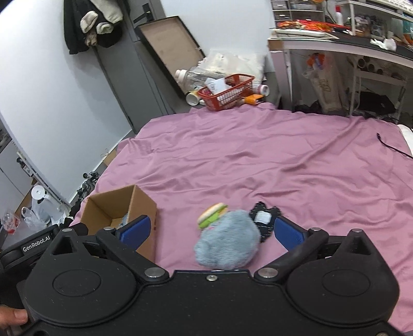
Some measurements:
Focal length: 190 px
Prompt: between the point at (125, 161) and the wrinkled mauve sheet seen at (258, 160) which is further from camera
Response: The point at (125, 161) lies farther out.

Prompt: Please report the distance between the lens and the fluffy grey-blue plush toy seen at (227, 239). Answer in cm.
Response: That's 23.9 centimetres.

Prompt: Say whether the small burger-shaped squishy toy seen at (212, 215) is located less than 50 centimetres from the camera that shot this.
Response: Yep.

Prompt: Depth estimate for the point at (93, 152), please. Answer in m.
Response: It's roughly 1.339 metres from the lens.

